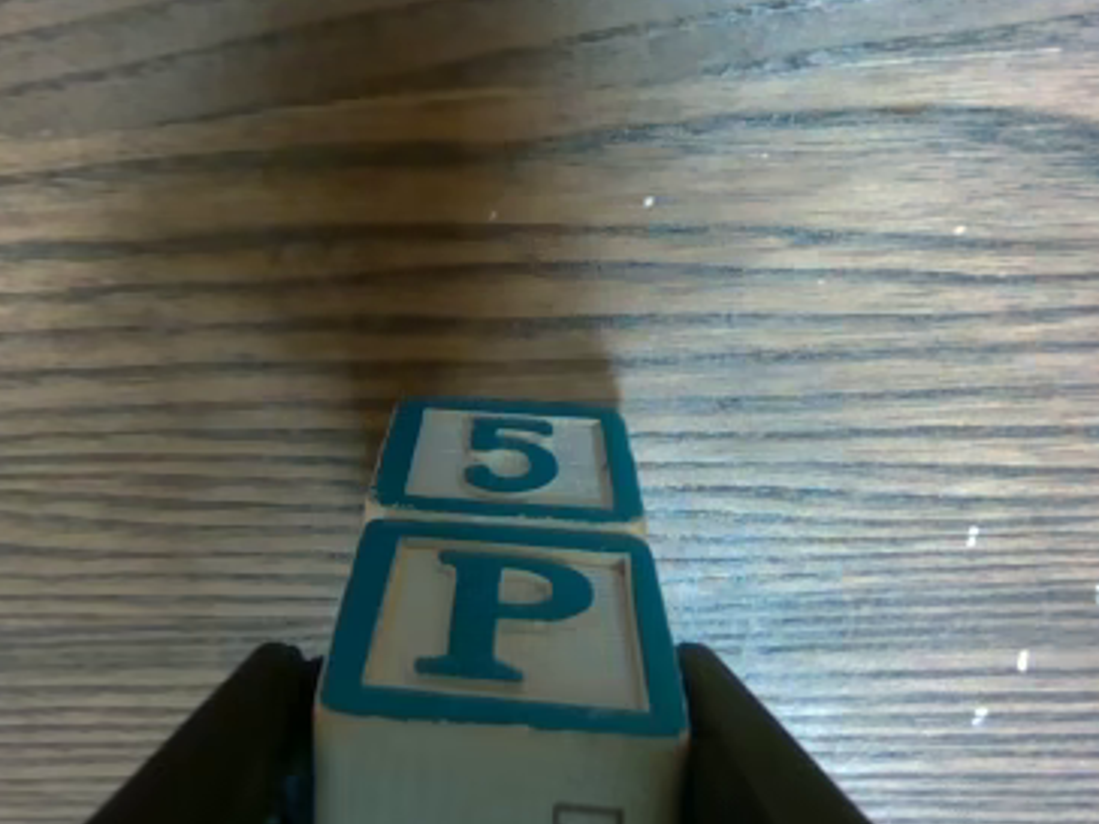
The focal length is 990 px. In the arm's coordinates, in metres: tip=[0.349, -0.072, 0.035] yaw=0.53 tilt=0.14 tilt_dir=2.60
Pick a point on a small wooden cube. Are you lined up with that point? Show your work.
Small wooden cube: pixel (493, 460)
Where the gripper would land: (449, 702)
Gap right in the image ≈ 0.003 m
Gap up in the image ≈ 0.015 m
Image right, in the arm's axes = (cos(yaw), sin(yaw)) = (cos(0.53), sin(0.53)) = (0.863, 0.506)
Image up, in the arm's axes = (-sin(yaw), cos(yaw)) = (-0.506, 0.863)
Move = gap right × image right + gap up × image up = 0.003 × (0.863, 0.506) + 0.015 × (-0.506, 0.863) = (-0.005, 0.014) m
Goal = tip + move = (0.349, -0.072) + (-0.005, 0.014) = (0.344, -0.058) m
Length of the move = √((-0.005)² + 0.014²) = 0.015 m
Lined up (within 0.02 m)? 0.015 < 0.02, so yes
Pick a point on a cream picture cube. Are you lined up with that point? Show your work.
Cream picture cube: pixel (499, 701)
Where the gripper would land: (449, 702)
Gap right in the image ≈ 0.005 m
Gap up in the image ≈ 0.012 m
Image right, in the arm's axes = (cos(yaw), sin(yaw)) = (cos(0.53), sin(0.53)) = (0.863, 0.506)
Image up, in the arm's axes = (-sin(yaw), cos(yaw)) = (-0.506, 0.863)
Move = gap right × image right + gap up × image up = 0.005 × (0.863, 0.506) + 0.012 × (-0.506, 0.863) = (-0.002, 0.013) m
Goal = tip + move = (0.349, -0.072) + (-0.002, 0.013) = (0.347, -0.059) m
Length of the move = √((-0.002)² + 0.013²) = 0.013 m
Lined up (within 0.02 m)? 0.013 < 0.02, so yes
